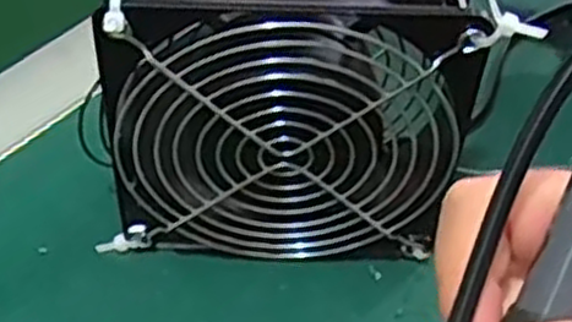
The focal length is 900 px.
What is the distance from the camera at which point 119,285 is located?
343 mm

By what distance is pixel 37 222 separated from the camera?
357 millimetres

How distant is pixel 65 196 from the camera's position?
14.32 inches

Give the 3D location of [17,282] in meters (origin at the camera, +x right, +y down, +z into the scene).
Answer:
(-0.103, 0.046, 0.341)

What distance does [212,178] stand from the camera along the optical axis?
316mm

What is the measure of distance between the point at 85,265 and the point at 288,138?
0.101 meters

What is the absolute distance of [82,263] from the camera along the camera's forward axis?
13.66 inches

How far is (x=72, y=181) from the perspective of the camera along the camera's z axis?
1.202 ft

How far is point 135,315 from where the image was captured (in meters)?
0.335

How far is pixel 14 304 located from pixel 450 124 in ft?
0.570

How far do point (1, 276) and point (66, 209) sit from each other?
37mm

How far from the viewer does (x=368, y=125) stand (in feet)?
0.975

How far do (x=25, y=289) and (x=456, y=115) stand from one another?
17.3 centimetres

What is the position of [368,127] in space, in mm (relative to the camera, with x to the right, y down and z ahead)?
(27, -11, 298)

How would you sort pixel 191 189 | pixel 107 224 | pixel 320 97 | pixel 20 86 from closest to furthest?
pixel 320 97
pixel 191 189
pixel 107 224
pixel 20 86

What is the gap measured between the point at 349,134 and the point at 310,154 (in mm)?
16

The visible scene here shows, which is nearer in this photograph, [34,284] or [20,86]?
[34,284]

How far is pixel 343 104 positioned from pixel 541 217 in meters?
0.101

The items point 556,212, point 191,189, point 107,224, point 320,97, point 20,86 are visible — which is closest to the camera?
point 556,212

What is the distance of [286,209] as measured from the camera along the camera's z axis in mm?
331

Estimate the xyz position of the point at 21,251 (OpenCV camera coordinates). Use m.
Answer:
(-0.104, 0.036, 0.350)
